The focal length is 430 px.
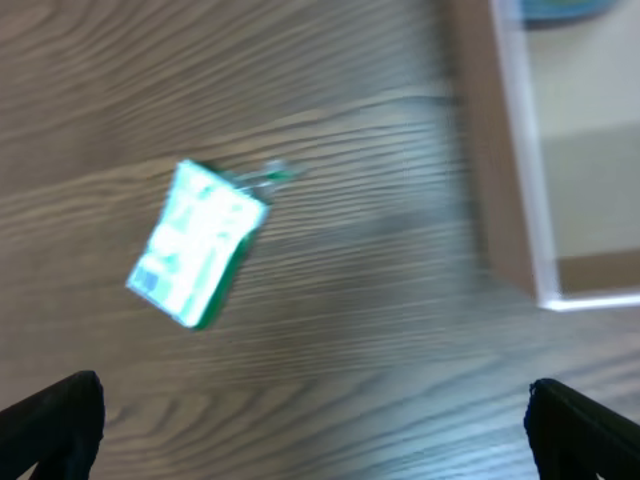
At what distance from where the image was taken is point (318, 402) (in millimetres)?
273

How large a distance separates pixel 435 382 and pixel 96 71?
298 mm

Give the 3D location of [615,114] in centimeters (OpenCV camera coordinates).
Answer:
(15.9, -6.8, 23.2)

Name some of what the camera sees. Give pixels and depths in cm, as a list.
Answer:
- box wall (518, 148): 15.0 cm
- small green packet (198, 243): 25.1 cm

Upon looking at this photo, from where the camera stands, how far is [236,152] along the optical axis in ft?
0.899

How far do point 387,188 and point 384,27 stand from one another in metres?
0.094

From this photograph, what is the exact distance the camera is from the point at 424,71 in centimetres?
25.0

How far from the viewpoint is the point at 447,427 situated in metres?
0.259

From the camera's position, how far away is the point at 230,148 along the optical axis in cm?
27.5

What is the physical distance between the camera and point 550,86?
0.780 ft

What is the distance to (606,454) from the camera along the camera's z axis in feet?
0.229

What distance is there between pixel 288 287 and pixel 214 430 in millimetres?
111

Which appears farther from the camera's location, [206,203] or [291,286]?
[291,286]

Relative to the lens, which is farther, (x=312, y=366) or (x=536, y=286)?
(x=312, y=366)

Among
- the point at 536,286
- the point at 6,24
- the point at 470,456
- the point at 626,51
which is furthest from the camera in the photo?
the point at 6,24

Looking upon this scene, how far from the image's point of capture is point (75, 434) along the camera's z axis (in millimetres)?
84

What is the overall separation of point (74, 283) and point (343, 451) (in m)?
0.216

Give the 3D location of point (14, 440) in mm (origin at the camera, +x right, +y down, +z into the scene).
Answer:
(-48, 32, 68)
